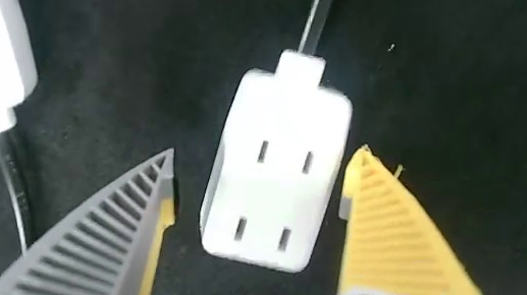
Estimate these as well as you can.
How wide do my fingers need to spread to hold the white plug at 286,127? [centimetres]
~3.0 cm.
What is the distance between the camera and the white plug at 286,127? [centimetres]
~11.6 cm.
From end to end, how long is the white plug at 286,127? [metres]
~0.056 m.
